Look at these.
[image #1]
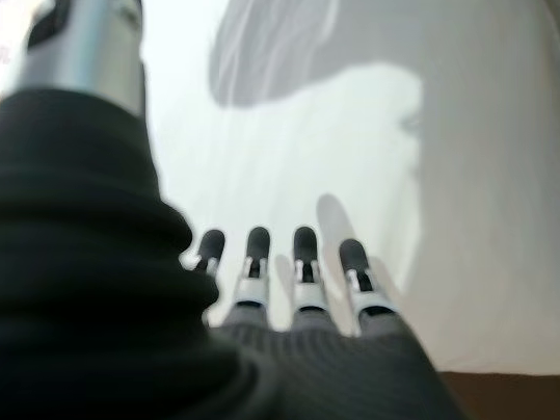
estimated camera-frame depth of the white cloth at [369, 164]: 18 centimeters
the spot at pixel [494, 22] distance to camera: 16 centimeters
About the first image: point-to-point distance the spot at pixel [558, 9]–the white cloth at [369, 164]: 12 centimeters
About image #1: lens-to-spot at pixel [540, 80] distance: 16 centimeters
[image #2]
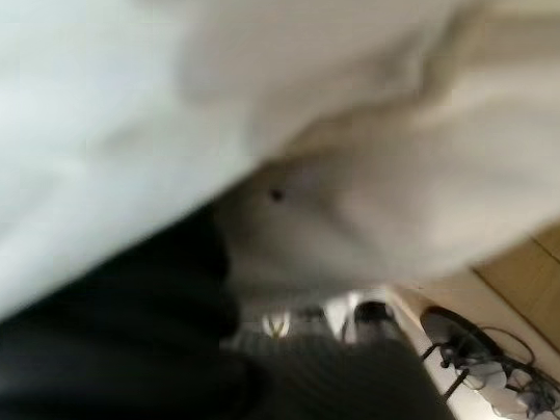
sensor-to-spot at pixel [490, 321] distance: 71 centimeters
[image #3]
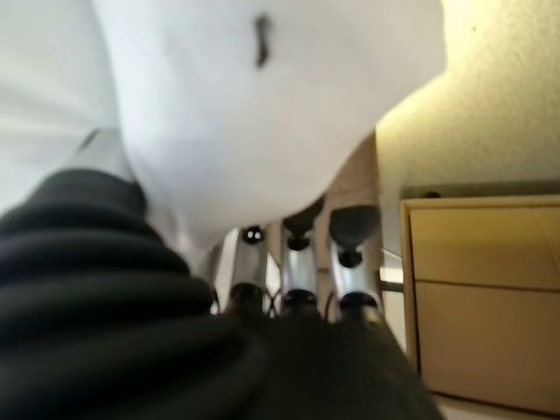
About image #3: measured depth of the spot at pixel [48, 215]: 6 centimeters
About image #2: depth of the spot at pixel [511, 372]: 71 centimeters
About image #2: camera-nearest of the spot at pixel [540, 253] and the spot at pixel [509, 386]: the spot at pixel [540, 253]
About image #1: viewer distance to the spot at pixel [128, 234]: 6 centimeters
